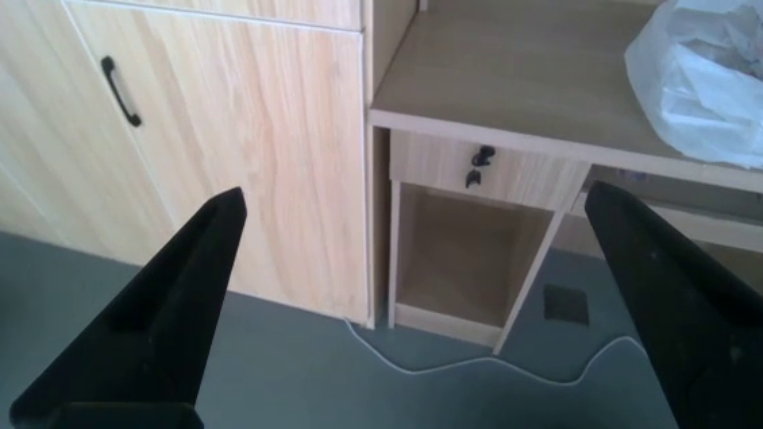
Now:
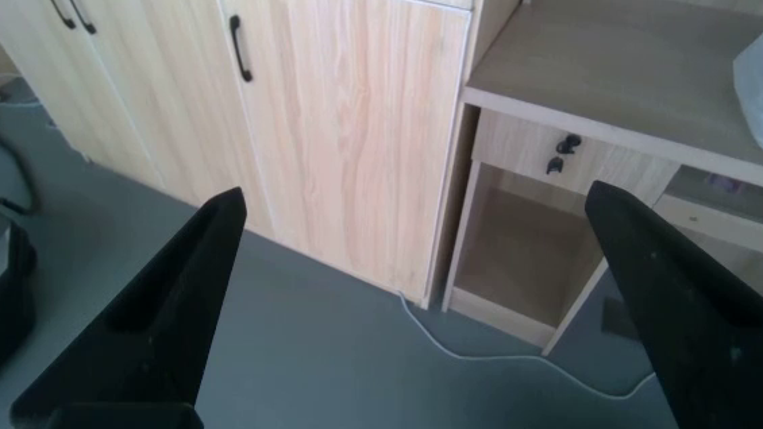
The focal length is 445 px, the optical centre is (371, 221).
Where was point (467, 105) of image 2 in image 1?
[376, 128]
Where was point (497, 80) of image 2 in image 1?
[402, 98]
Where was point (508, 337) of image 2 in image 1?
[458, 343]
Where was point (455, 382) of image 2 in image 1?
[412, 400]
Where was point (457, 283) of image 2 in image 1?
[399, 300]
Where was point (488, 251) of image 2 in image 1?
[426, 260]
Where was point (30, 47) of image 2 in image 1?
out of view
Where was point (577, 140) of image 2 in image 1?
[491, 151]
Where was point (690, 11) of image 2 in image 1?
[580, 4]
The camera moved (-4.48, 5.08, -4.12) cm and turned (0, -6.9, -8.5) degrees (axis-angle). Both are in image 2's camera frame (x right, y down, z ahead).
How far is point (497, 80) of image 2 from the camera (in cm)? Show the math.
Match in image 1: (402, 98)
Lens distortion: small
Corrected for the turn = (402, 98) rotated by (0, 6.9, 8.5) degrees = (475, 106)
Parallax in y = 106 - 80 = 26 px
Pixels from centre = 106 - 221 = -115 px
Depth = (focal length · move down - pixels from centre · move ahead) / parallax = (445 · 5.08 - (-115) · (-4.12)) / 26 = (2260.6 - 473.8) / 26 = 1786.8 / 26 = 68.7 cm
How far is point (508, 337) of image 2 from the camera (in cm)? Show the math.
Match in image 1: (458, 343)
Lens distortion: small
Corrected for the turn = (458, 343) rotated by (0, 6.9, 8.5) degrees = (495, 362)
Parallax in y = 362 - 337 = 25 px
Pixels from centre = 362 - 221 = 141 px
Depth = (focal length · move down - pixels from centre · move ahead) / parallax = (445 · 5.08 - 141 · (-4.12)) / 25 = (2260.6 - (-580.92)) / 25 = 2841.52 / 25 = 113.7 cm
